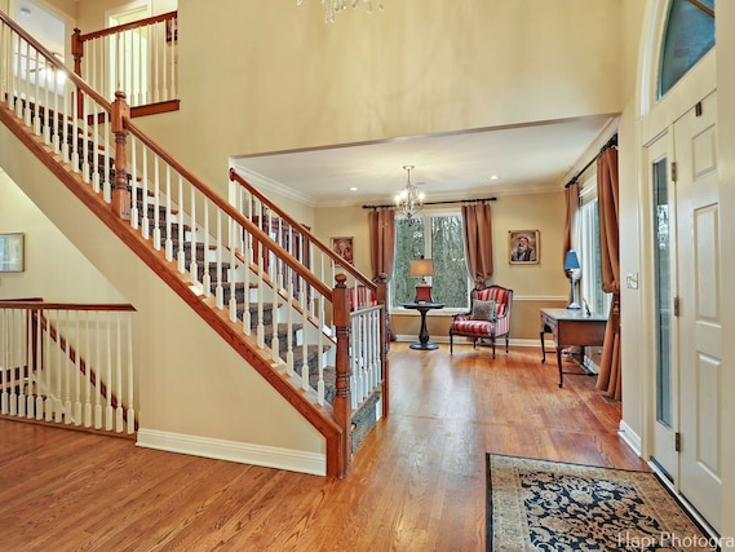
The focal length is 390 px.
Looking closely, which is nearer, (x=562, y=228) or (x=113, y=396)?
(x=113, y=396)

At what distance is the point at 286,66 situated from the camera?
3.79 metres

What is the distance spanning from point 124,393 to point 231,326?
6.92 ft

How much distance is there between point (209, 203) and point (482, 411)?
11.0 feet

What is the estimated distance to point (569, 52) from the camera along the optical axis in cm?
310

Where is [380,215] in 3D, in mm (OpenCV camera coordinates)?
(230, -1116, 7252)

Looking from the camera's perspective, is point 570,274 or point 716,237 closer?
point 716,237

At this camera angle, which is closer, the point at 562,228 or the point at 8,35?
the point at 8,35

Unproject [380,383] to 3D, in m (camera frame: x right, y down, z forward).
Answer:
(0.11, 0.96, 3.53)

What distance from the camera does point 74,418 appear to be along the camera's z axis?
320 centimetres

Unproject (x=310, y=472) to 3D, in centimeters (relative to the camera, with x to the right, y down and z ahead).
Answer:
(-36, 123, 247)

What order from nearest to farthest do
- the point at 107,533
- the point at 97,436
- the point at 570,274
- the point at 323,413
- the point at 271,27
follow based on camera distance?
the point at 107,533 < the point at 323,413 < the point at 97,436 < the point at 271,27 < the point at 570,274

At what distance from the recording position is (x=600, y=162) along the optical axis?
398cm

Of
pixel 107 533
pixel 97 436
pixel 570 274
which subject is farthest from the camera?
pixel 570 274

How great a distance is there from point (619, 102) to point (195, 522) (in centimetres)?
390

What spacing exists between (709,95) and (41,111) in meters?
5.12

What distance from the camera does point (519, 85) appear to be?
3.19 metres

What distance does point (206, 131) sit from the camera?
159 inches

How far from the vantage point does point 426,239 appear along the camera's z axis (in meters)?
7.32

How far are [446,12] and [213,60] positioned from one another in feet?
7.65

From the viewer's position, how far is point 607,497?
7.30ft

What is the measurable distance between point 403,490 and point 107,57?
17.5 feet

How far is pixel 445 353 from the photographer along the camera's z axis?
6.19m
